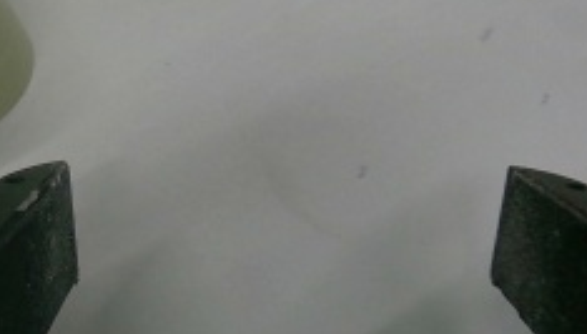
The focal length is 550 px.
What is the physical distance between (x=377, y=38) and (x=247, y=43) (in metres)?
0.034

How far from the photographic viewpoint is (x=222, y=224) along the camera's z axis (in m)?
0.116

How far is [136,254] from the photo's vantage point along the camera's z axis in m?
0.110

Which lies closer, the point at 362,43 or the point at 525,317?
the point at 525,317

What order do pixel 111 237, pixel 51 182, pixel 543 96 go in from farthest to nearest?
pixel 543 96 → pixel 111 237 → pixel 51 182

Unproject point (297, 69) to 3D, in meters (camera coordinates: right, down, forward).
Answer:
(0.001, -0.024, 0.136)

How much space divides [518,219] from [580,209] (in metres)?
0.012

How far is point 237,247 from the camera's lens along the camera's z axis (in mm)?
114

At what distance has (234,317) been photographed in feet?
0.352

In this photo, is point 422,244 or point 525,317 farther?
point 422,244

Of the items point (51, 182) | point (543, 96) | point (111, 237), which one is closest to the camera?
point (51, 182)

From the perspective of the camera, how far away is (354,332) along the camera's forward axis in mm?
109

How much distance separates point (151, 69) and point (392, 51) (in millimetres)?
61

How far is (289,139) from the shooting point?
0.415 feet

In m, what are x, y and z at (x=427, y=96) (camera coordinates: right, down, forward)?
(0.032, -0.017, 0.136)

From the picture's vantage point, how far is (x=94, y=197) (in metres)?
0.115

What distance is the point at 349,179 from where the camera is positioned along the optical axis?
4.87 inches

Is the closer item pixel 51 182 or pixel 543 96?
pixel 51 182

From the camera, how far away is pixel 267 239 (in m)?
0.115

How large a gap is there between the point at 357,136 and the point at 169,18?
0.057m

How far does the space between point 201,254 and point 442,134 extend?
6.3 cm

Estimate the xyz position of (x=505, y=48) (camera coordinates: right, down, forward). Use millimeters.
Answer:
(54, -30, 145)
